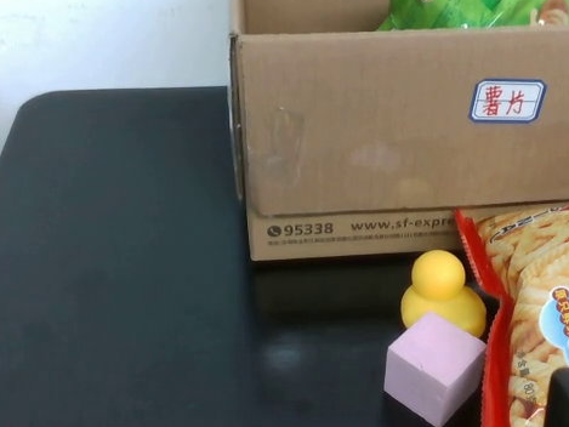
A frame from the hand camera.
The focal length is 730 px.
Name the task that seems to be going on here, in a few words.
Sorting snack bags into a box
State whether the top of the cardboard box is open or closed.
The top of the cardboard box is open.
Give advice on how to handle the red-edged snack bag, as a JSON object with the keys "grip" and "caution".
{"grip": "pinch the bag gently by its edge", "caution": "avoid squeezing hard, as the snacks inside could be crushed"}
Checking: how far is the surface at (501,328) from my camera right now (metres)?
Roughly 0.357m from the viewpoint.
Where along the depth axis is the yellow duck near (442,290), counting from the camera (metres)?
It's 0.399m away.
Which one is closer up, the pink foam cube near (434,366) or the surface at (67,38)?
The pink foam cube near (434,366) sits closer.
